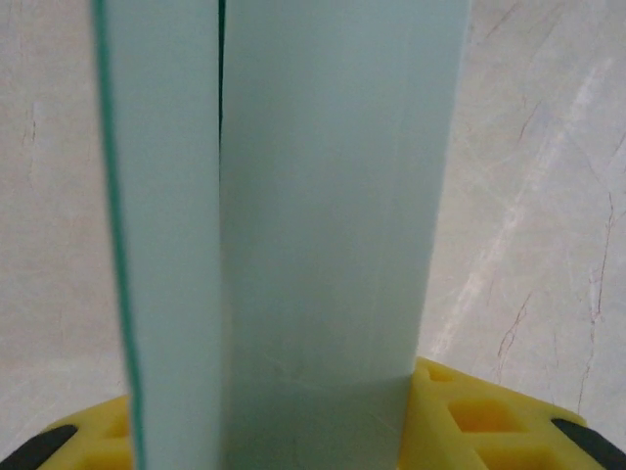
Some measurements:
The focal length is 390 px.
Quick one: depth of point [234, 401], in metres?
0.071 metres.
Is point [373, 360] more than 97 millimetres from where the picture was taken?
Nope.
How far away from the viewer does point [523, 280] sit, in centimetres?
17.0 centimetres.
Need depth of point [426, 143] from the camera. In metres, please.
0.064 metres.
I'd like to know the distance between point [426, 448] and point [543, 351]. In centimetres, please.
14.4 centimetres.
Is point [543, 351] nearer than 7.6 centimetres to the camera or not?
Nope.
